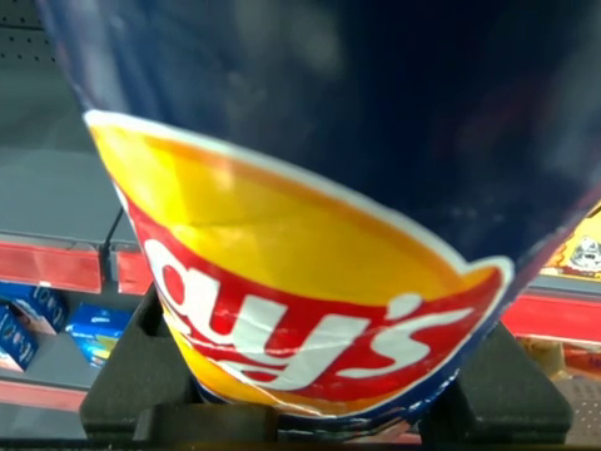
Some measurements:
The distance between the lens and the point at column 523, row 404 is 7.7 centimeters.
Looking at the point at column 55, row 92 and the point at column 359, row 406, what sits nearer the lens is the point at column 359, row 406.
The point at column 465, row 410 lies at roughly 7.6 centimeters from the camera.
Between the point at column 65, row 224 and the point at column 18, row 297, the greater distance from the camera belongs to the point at column 18, row 297.
